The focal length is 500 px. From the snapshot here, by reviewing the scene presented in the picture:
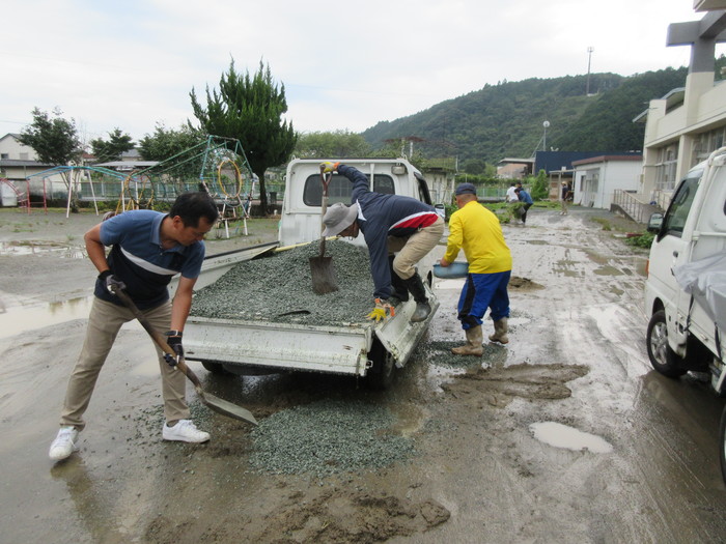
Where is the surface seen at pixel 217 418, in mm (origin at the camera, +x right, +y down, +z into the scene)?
(-1108, 1112, 3785)

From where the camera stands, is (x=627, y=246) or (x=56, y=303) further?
(x=627, y=246)

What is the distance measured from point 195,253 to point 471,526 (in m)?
2.33

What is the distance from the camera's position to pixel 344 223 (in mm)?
4258

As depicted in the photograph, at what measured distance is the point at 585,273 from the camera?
10180 millimetres

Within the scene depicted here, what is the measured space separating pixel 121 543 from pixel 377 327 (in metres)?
1.98

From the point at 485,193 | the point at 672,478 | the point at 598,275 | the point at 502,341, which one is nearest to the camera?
the point at 672,478

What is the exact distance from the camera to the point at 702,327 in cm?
340

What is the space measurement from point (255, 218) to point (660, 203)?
61.8 feet

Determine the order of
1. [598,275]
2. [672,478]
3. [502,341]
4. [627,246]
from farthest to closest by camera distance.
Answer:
[627,246], [598,275], [502,341], [672,478]

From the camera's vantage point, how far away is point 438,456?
10.7ft

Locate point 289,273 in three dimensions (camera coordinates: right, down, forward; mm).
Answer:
(-750, 11, 5102)

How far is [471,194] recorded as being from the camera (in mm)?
5230

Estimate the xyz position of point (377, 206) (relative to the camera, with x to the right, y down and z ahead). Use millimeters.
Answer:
(120, -562, 4277)

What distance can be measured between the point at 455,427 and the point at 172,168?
16776mm

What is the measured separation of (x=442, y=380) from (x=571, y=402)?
3.62 feet

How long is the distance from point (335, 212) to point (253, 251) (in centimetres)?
173

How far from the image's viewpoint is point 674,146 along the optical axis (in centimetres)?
2288

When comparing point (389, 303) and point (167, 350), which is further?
point (389, 303)

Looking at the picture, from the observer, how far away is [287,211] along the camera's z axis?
6.35 metres

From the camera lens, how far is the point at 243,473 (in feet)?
9.96

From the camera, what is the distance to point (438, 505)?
2750 mm
